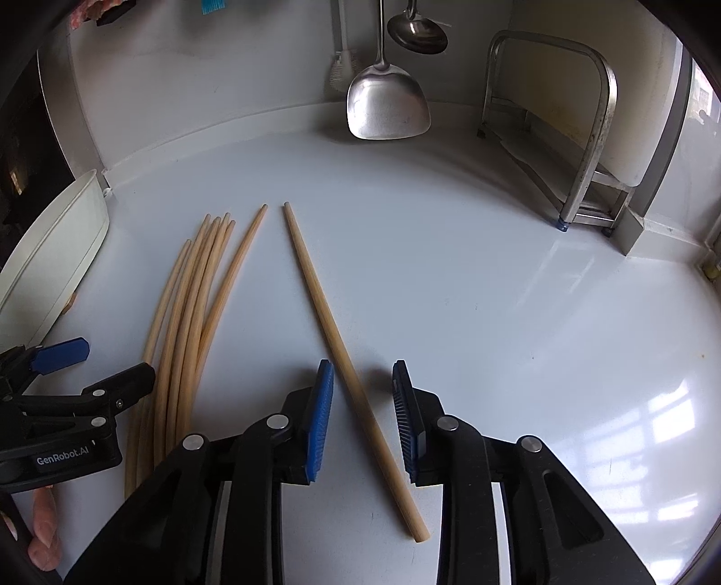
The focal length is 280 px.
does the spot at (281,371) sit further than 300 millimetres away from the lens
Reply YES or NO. NO.
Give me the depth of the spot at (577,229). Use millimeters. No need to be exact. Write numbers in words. One hundred ninety-five millimetres.
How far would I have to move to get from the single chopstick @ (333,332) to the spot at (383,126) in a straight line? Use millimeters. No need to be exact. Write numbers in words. Two hundred fifty-one millimetres.
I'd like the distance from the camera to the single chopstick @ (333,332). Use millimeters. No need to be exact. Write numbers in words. One hundred forty-three millimetres.
